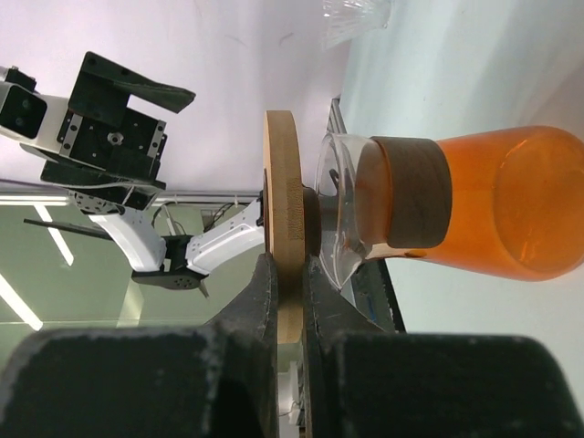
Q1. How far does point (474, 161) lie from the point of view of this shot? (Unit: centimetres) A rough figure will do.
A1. 17 cm.

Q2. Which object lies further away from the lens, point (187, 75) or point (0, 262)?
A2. Point (0, 262).

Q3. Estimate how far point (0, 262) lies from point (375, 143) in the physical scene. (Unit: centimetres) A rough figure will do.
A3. 173 cm.

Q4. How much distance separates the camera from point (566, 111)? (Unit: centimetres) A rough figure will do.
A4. 19 cm.

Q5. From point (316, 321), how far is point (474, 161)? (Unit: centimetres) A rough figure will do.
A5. 13 cm.

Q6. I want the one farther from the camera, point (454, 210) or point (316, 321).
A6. Point (454, 210).

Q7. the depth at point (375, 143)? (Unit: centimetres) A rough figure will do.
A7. 18 cm.

